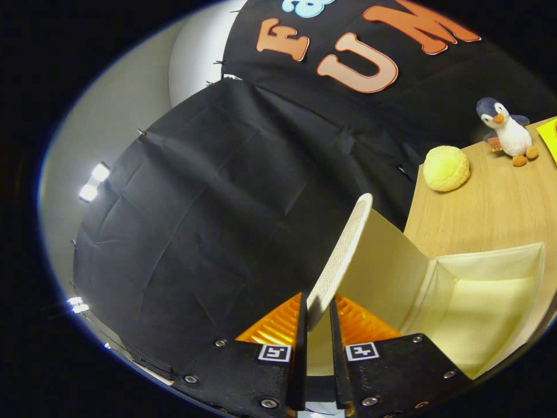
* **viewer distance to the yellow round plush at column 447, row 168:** 14.6 inches
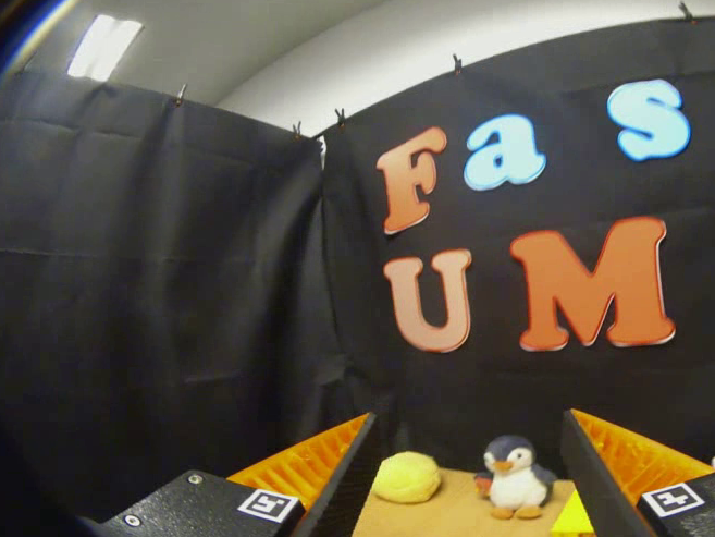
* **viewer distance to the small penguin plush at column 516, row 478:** 20.8 inches
